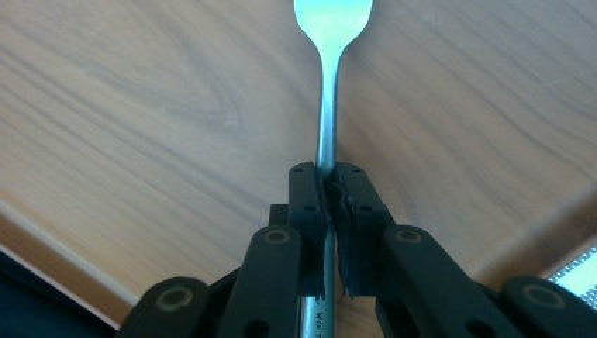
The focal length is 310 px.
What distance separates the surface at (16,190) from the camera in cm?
15.0 cm
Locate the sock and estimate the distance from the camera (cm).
can't see any sock
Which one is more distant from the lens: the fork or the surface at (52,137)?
the surface at (52,137)
